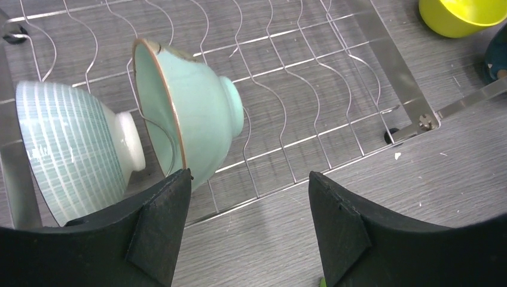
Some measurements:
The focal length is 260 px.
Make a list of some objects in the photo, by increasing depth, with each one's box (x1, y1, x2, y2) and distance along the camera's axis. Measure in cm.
1. white striped bowl: [16, 81, 145, 226], 15.1 cm
2. green object: [133, 39, 244, 190], 15.1 cm
3. metal dish rack: [0, 0, 507, 226], 32.8 cm

